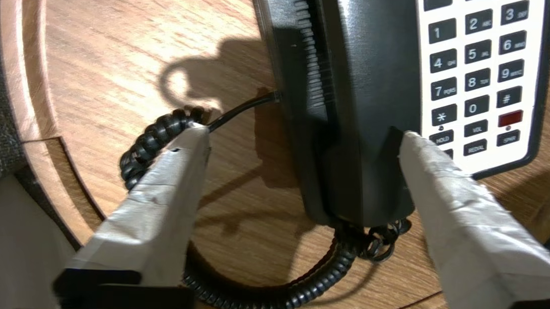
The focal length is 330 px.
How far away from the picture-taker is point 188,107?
0.211m

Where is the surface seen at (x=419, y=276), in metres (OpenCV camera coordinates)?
(0.118, 0.099, 0.269)

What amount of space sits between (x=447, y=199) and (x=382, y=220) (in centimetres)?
7.2

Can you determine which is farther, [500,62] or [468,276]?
[500,62]

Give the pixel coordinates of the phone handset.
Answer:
[364,95]

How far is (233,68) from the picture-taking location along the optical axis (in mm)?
210

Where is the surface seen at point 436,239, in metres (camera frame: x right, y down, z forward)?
(0.054, 0.028, 0.110)

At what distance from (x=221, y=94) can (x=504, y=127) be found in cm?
17.2

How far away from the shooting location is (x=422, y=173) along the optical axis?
12.4cm

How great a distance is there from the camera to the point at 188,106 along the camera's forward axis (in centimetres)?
21.1

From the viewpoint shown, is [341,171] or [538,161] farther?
[538,161]

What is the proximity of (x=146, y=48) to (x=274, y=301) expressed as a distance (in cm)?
19.1

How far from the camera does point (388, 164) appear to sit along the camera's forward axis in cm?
16.3

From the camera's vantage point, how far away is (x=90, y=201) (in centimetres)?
21.4

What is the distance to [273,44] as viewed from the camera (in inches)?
6.36

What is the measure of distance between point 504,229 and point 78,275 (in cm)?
11.0

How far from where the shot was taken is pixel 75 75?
0.193m

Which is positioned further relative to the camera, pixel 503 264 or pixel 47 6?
pixel 47 6
